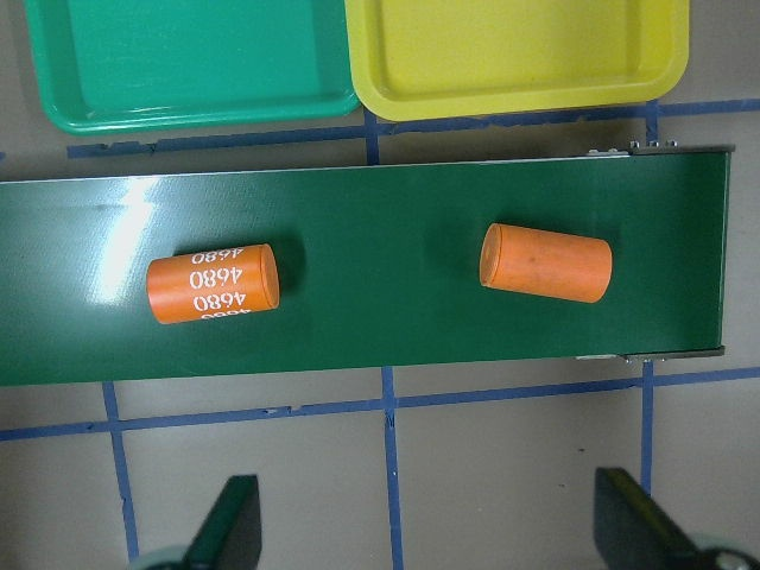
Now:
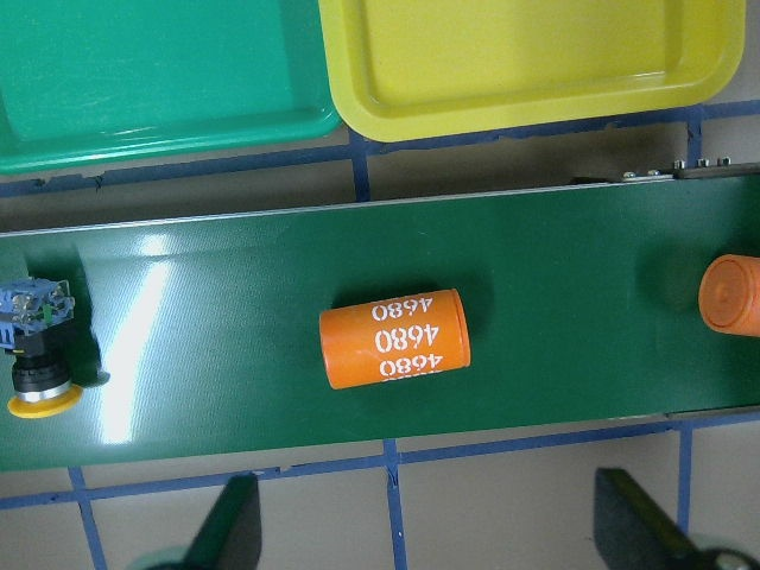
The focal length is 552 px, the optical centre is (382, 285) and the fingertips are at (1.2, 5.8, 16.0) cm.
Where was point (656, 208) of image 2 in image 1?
[611, 178]
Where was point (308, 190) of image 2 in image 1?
[326, 162]
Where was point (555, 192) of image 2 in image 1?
[520, 163]
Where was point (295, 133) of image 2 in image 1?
[318, 111]
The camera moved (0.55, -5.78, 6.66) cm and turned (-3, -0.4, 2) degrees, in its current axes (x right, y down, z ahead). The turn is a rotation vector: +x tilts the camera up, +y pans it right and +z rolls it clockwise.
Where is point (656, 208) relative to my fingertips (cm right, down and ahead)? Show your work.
In image 1: (611, 178)
Lens distortion: small
Without the rotation = (611, 178) rotated by (3, 0.4, -2) degrees = (614, 139)
Parallax in y = 139 - 208 = -69 px
Pixels from centre = 139 - 285 = -146 px
Depth = (focal length * move down - pixels from centre * move ahead) / parallax = (552 * (-5.78) - (-146) * 6.66) / (-69) = (-3190.56 - (-972.36)) / (-69) = -2218.2 / (-69) = 32.1 cm
Right of the camera = (x - centre x) * depth / focal length = (656 - 382) * 32.1 / 552 = 15.9 cm
Down from the camera = (y - centre y) * depth / focal length = (208 - 285) * 32.1 / 552 = -4.5 cm
From the fingertips = (right, down, depth) - fingertips = (15.9, -4.5, 32.1) - (1.2, 5.8, 16.0) = (14.7, -10.3, 16.1) cm
If I closed now, would that point be between the fingertips? no
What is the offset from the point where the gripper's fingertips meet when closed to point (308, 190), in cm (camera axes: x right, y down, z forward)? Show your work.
In image 1: (326, 162)
Lens distortion: small
Without the rotation = (326, 162) rotated by (3, 0.4, -2) degrees = (324, 133)
Parallax in y = 133 - 190 = -57 px
Pixels from centre = 133 - 285 = -152 px
Depth = (focal length * move down - pixels from centre * move ahead) / parallax = (552 * (-5.78) - (-152) * 6.66) / (-57) = (-3190.56 - (-1012.32)) / (-57) = -2178.24 / (-57) = 38.2 cm
Right of the camera = (x - centre x) * depth / focal length = (308 - 382) * 38.2 / 552 = -5.1 cm
Down from the camera = (y - centre y) * depth / focal length = (190 - 285) * 38.2 / 552 = -6.6 cm
From the fingertips = (right, down, depth) - fingertips = (-5.1, -6.6, 38.2) - (1.2, 5.8, 16.0) = (-6.3, -12.4, 22.2) cm
If I closed now, would that point be between the fingertips? no
